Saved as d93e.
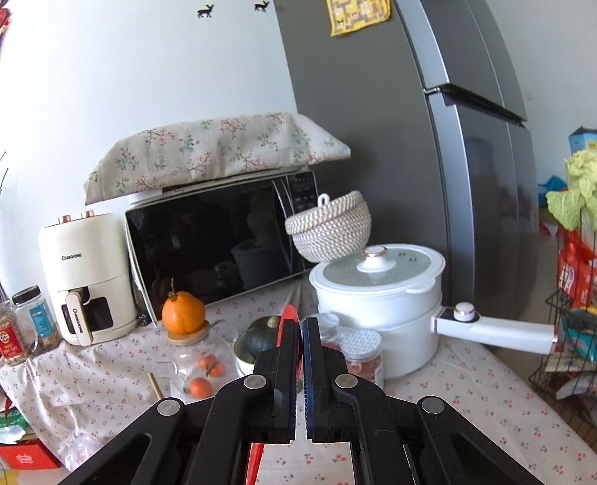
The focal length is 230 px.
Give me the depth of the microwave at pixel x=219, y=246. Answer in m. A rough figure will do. 0.58 m, roughly.
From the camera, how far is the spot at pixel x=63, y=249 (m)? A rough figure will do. The camera is 0.44 m from the spot at pixel x=63, y=249.
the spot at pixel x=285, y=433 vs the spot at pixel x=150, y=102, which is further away I'd go with the spot at pixel x=150, y=102.
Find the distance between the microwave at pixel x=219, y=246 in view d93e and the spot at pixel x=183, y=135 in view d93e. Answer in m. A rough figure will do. Looks like 0.25 m.
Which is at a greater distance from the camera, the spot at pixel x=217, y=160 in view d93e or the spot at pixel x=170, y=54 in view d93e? The spot at pixel x=170, y=54 in view d93e is farther.
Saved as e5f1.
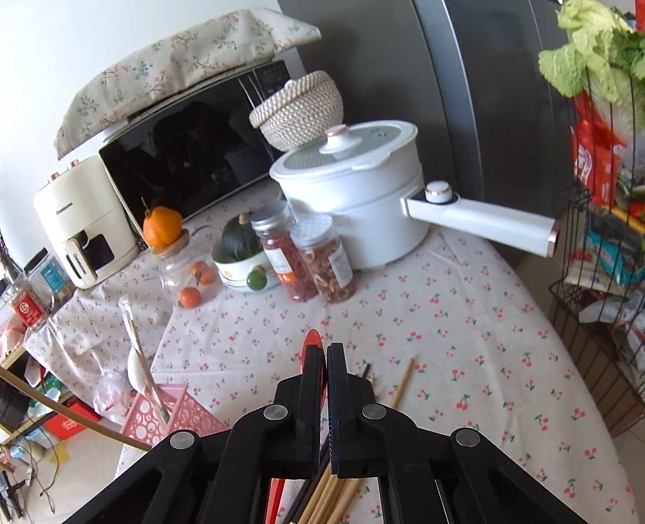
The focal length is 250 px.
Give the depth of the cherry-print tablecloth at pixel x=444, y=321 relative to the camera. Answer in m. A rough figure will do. Roughly 0.34 m from the viewpoint.
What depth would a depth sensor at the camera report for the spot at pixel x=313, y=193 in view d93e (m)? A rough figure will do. The depth is 0.66 m.
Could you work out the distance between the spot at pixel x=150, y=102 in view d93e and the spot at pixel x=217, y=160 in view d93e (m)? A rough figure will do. That's roughly 0.47 m.
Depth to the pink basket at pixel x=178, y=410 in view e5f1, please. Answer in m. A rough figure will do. Close to 0.24 m.
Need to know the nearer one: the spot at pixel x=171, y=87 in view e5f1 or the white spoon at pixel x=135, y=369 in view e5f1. It looks like the white spoon at pixel x=135, y=369 in view e5f1 is nearer.
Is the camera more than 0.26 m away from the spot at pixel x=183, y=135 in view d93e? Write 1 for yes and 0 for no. 1
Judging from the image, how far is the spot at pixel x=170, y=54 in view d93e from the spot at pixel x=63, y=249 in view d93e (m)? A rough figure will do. It comes to 0.73 m.
